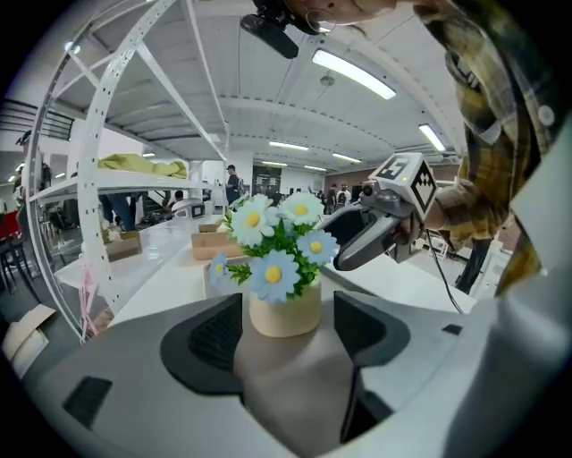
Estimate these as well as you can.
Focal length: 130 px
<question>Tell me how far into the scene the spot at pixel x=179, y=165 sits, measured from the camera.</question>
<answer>0.62 meters</answer>
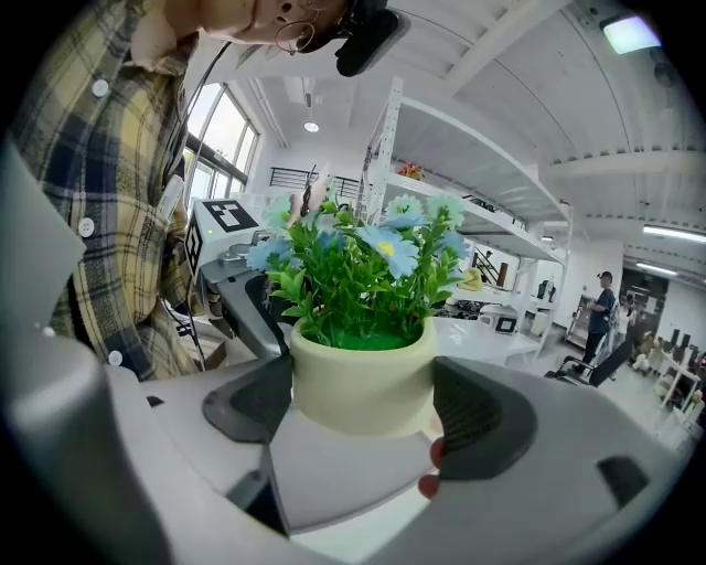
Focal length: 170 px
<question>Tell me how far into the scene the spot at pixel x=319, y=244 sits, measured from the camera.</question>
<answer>0.10 meters</answer>
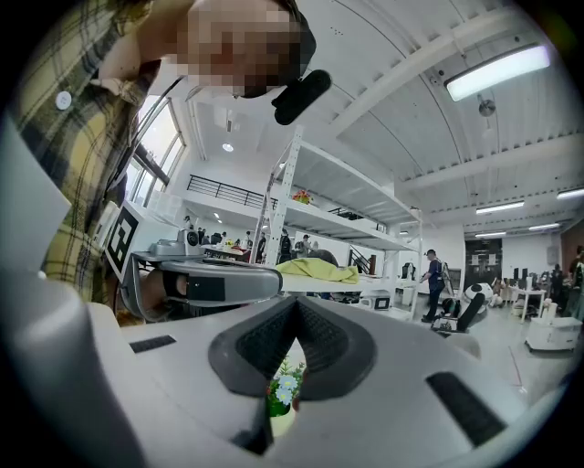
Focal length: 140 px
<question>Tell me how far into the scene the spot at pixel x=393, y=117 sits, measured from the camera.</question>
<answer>1.17 meters</answer>
